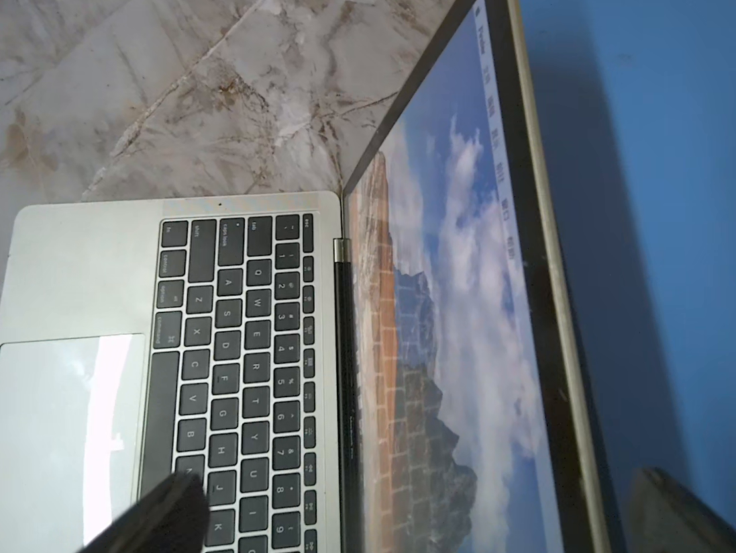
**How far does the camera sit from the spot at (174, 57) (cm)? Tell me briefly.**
Looks like 35.9 centimeters.

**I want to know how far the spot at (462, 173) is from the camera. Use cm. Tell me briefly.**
It's roughly 15.0 centimeters from the lens.

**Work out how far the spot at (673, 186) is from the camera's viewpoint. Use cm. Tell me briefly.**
Depth: 17.3 centimeters.

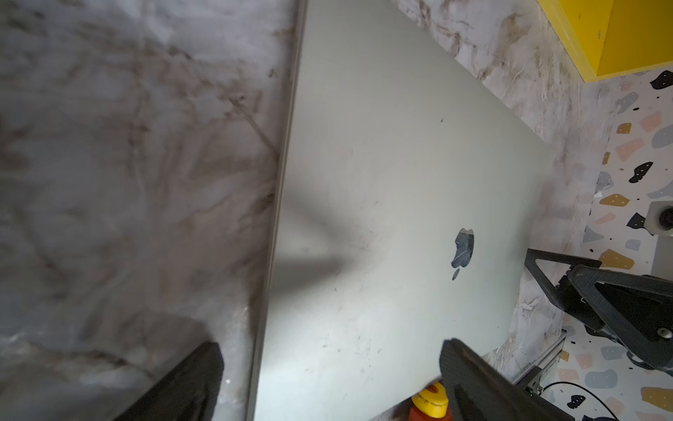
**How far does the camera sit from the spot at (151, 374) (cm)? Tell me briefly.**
Looks like 8.7 centimeters.

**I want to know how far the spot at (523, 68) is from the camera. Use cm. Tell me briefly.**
It's roughly 21.6 centimeters from the lens.

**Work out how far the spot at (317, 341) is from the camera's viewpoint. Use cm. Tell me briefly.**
Depth: 11.9 centimeters.

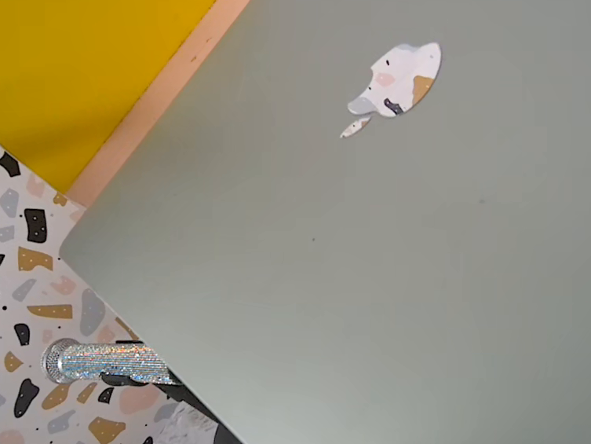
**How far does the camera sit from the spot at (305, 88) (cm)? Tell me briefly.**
Looks like 20.7 centimeters.

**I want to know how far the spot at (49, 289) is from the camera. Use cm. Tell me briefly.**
It's roughly 75.1 centimeters from the lens.

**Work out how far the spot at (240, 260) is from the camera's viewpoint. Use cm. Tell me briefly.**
Depth: 17.0 centimeters.

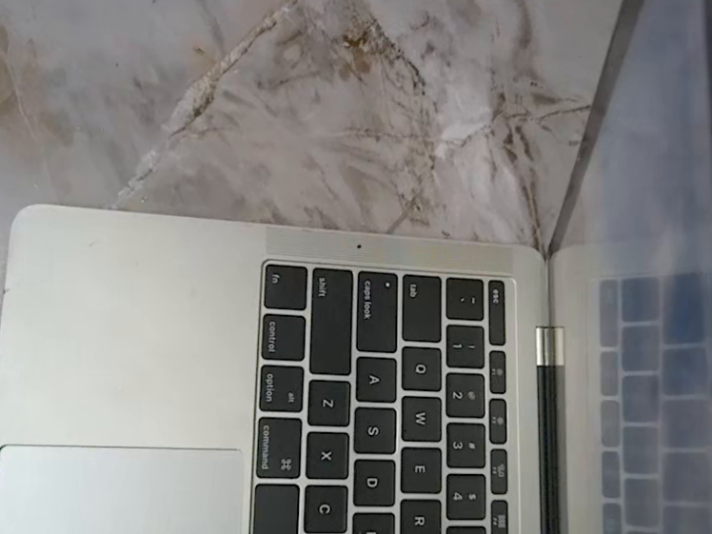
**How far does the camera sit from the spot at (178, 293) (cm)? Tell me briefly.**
Looks like 25.6 centimeters.

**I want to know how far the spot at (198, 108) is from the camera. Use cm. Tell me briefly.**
It's roughly 28.6 centimeters from the lens.

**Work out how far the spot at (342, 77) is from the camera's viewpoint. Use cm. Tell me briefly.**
Depth: 29.9 centimeters.

